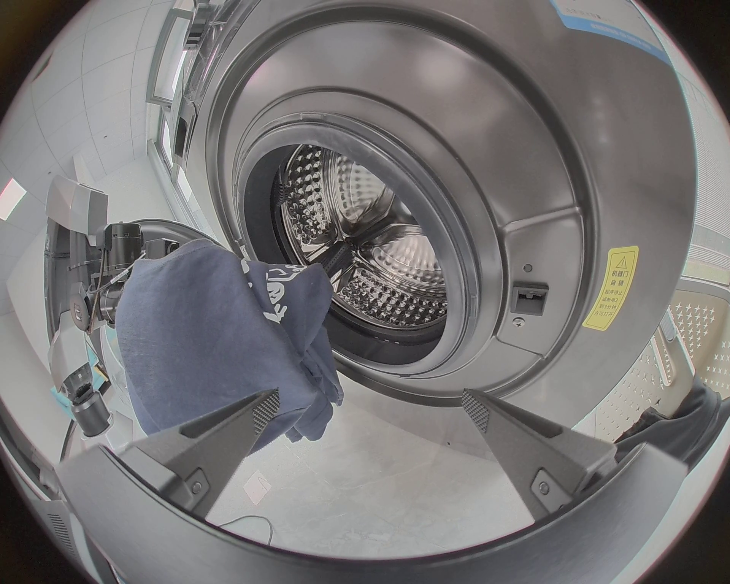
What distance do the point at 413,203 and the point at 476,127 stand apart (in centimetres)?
5.2

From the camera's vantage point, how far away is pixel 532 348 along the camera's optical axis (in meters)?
0.11

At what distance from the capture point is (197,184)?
25.3cm

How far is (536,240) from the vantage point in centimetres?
7.9

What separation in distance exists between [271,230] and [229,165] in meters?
0.12

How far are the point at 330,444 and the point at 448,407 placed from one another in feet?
1.39

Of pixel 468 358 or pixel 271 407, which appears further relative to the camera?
pixel 468 358

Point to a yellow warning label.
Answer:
(613, 288)

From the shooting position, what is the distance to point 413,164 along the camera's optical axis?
93 millimetres

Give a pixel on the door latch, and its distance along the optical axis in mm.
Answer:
[529,298], 99 mm

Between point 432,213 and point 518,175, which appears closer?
point 518,175

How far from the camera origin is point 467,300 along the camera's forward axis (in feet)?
0.41

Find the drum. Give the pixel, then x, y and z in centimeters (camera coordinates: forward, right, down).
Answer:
(366, 250), at (55.7, 0.2, -11.8)

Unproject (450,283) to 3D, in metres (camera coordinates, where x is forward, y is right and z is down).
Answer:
(0.126, 0.057, -0.006)

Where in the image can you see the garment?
(205, 335)

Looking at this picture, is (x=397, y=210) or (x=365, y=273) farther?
(x=365, y=273)

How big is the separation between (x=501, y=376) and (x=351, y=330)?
0.821 feet

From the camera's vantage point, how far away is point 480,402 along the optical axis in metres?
0.08

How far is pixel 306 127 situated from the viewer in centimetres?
10.5

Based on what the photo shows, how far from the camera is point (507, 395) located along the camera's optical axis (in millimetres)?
151

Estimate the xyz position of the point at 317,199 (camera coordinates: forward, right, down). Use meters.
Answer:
(0.488, -0.128, -0.244)
